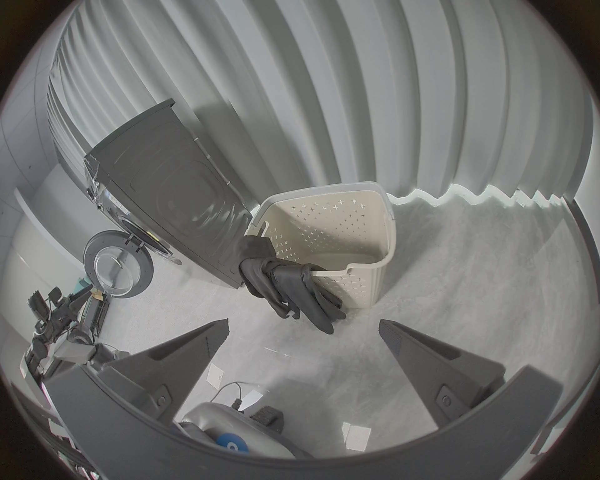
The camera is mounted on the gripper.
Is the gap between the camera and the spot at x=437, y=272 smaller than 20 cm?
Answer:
no
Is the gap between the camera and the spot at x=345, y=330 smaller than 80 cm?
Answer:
yes
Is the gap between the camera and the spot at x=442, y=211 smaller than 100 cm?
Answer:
yes
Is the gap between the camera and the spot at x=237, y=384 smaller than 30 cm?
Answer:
no
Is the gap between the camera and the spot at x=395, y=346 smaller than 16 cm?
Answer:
yes
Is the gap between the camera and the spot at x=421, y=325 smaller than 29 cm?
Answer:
no
